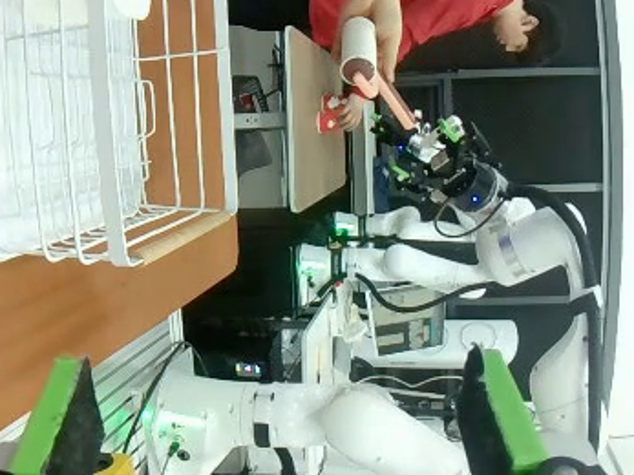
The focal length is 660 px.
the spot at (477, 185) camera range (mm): 1019
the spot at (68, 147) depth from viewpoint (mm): 582
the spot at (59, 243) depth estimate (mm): 622
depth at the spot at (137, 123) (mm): 793
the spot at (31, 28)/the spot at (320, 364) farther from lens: spot at (320, 364)
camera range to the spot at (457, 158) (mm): 1043
